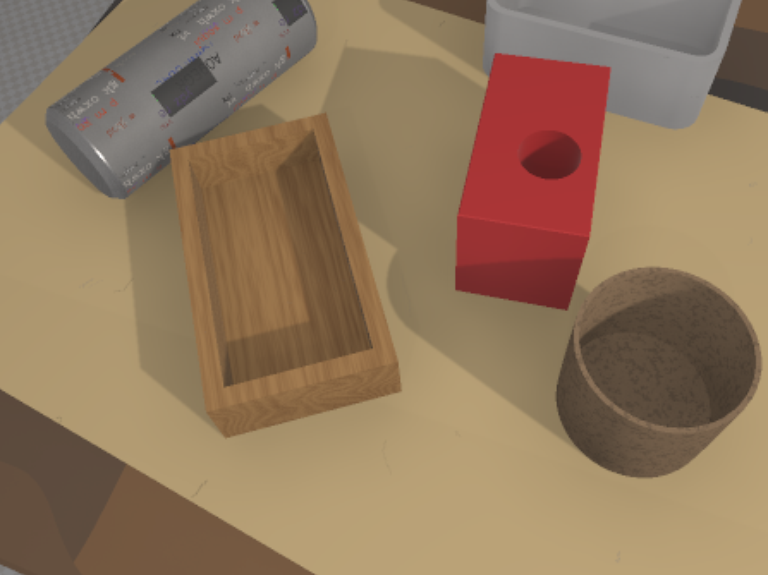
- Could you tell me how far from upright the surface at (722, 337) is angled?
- 0 degrees
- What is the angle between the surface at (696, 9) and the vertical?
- 0 degrees
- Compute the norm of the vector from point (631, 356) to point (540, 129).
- 99 mm
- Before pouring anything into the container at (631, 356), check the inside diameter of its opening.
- 58 mm
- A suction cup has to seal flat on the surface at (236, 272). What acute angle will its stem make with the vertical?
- 0 degrees
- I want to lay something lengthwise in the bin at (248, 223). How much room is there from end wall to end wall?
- 114 mm
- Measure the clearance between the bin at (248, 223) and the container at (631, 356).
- 61 mm
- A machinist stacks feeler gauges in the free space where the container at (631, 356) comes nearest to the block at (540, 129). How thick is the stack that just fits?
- 16 mm
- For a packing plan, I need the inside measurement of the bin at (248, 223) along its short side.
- 58 mm
